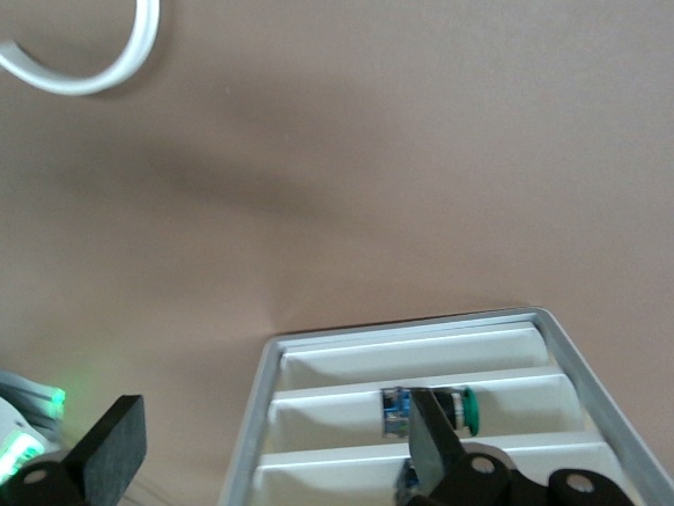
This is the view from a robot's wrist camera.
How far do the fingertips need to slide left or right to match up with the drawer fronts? 5.2 inches right.
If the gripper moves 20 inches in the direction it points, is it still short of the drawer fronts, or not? No.
